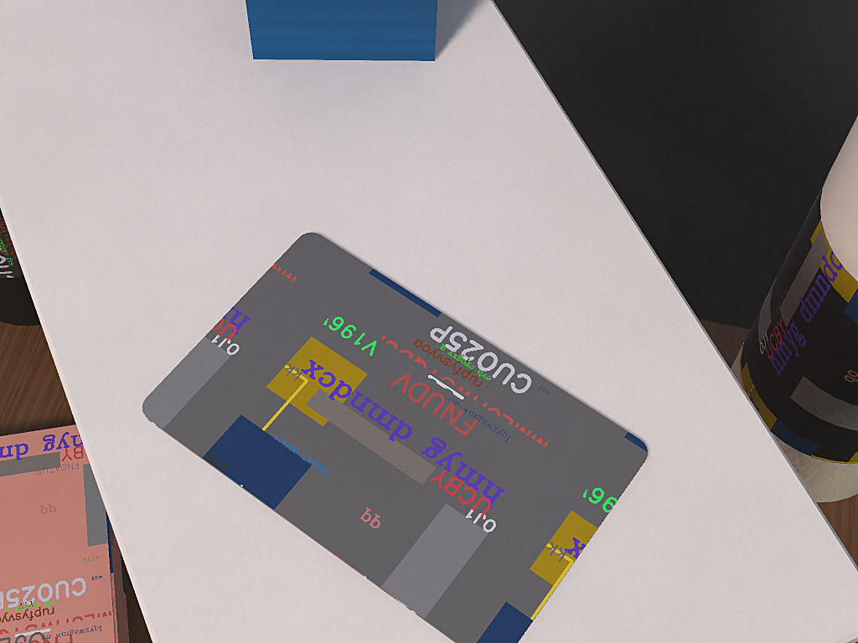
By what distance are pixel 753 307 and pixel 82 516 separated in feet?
2.331

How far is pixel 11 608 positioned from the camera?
469 mm

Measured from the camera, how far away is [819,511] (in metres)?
0.242

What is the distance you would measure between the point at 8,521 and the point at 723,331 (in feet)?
1.029

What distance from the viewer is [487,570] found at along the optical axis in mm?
233

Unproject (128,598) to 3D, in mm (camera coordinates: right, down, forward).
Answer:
(-119, 109, 500)

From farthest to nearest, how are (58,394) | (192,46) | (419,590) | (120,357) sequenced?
(58,394) > (192,46) > (120,357) > (419,590)

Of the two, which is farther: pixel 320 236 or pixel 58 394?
pixel 58 394

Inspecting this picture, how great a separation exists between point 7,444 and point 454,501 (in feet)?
1.028

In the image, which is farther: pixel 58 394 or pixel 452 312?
pixel 58 394

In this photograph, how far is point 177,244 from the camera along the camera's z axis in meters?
0.268

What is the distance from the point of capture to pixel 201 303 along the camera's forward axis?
0.261 meters

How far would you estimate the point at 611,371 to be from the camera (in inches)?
10.07

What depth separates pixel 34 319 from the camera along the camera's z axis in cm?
55.6

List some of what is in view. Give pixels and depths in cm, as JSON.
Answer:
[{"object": "card", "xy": [399, 441], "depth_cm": 24.6}]

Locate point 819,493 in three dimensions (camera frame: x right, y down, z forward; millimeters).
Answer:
(160, 71, 521)

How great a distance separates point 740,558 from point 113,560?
30.7 cm

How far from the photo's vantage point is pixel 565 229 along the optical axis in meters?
0.273
